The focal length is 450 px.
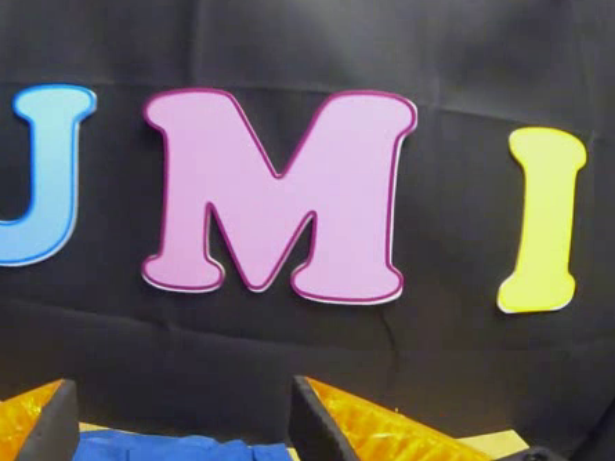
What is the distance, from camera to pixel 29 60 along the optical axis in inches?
20.99

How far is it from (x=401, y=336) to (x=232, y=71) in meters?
0.49

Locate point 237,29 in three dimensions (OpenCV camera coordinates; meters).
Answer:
(-0.085, -0.322, 0.565)

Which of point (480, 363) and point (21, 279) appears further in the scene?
point (480, 363)

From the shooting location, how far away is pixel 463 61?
1.976ft

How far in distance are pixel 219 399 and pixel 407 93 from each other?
1.921 feet

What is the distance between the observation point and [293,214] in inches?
23.50

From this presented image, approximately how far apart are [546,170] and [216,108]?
0.52 meters

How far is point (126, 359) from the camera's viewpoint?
620mm

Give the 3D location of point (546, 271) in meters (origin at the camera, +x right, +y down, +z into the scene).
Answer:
(0.394, 0.079, 0.643)

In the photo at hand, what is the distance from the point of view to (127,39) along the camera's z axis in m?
0.55

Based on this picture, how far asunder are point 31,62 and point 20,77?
33 mm

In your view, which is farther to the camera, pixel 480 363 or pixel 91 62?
pixel 480 363

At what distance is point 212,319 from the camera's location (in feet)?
2.02

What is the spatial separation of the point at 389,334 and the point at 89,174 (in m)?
0.51

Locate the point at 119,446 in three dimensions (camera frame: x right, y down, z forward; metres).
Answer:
(-0.281, 0.421, 0.613)

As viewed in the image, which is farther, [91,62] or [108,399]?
[108,399]

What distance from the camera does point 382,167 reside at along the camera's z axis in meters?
0.60

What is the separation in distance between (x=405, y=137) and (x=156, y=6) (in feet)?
1.38

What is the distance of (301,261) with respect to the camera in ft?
2.00

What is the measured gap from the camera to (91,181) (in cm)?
57.3
